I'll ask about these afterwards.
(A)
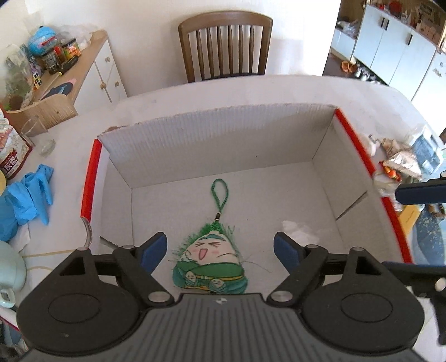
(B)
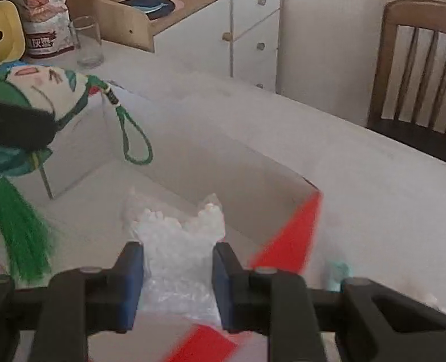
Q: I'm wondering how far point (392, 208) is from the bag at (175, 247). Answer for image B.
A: Just about 0.379 meters.
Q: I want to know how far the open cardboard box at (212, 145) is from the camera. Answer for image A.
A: I'd say 0.241 meters.
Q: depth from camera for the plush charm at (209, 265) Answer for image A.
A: About 0.186 meters from the camera.
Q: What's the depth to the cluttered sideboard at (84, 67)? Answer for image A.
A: I'd estimate 0.485 meters.
